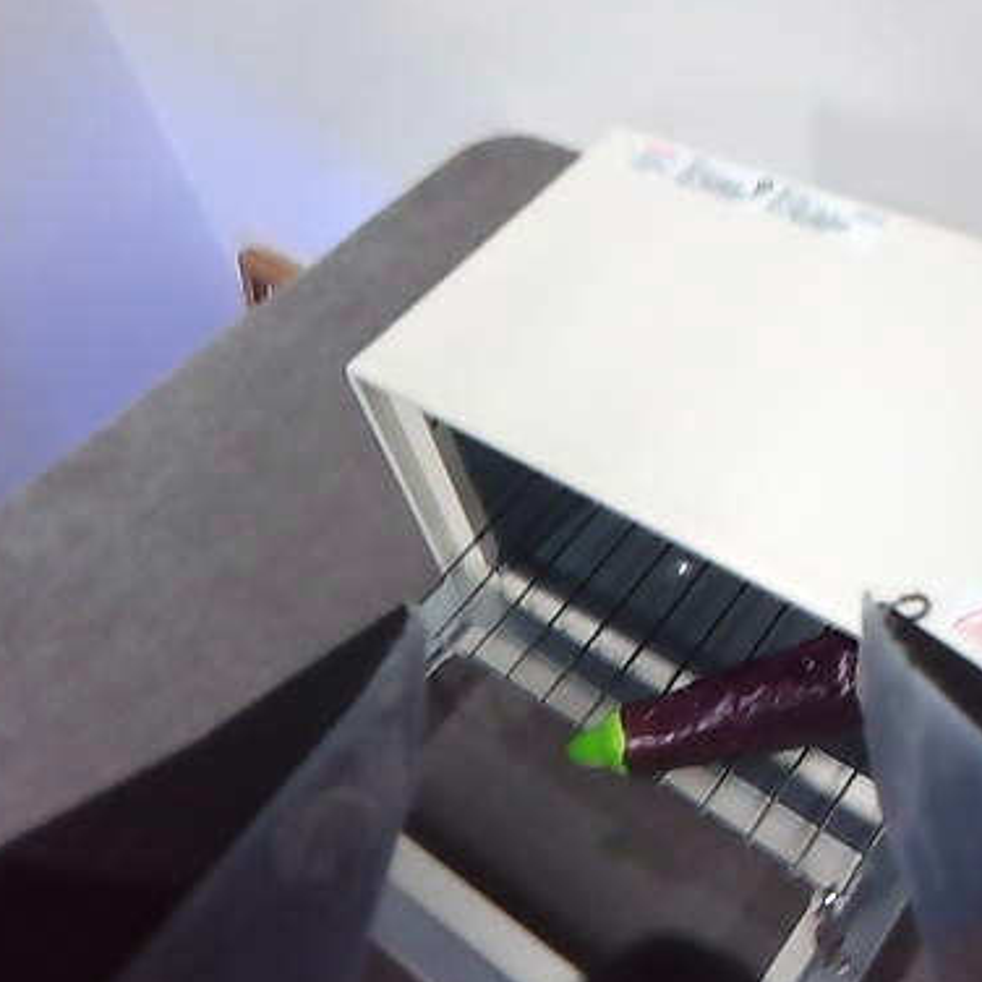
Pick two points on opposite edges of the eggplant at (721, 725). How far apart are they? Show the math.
Actual span ≈ 3.6 cm
Endpoints: (704, 676), (734, 760)
Apparent span = √((734 - 704)² + (760 - 676)²) = 89 px
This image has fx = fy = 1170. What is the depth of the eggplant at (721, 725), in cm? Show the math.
Depth = focal length · actual span / apparent span = 1170 · 3.6 / 89 = 47.3 cm
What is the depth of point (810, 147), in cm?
77.6
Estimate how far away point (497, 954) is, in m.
0.499
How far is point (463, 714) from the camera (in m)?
0.630
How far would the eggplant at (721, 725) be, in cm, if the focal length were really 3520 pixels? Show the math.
Depth = focal length · actual span / apparent span = 3520 · 3.6 / 89 = 142.4 cm
